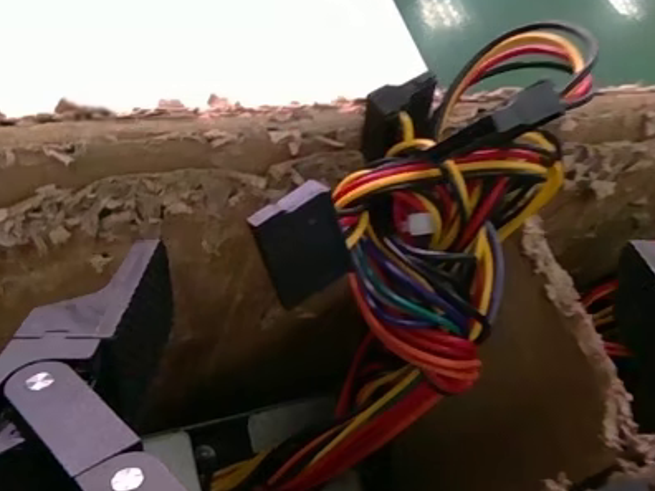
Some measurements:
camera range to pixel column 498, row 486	8.4 inches.
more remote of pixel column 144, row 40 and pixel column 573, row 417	Pixel column 144, row 40.
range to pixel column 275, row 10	23.1 inches.
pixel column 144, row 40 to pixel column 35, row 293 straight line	15.8 inches.
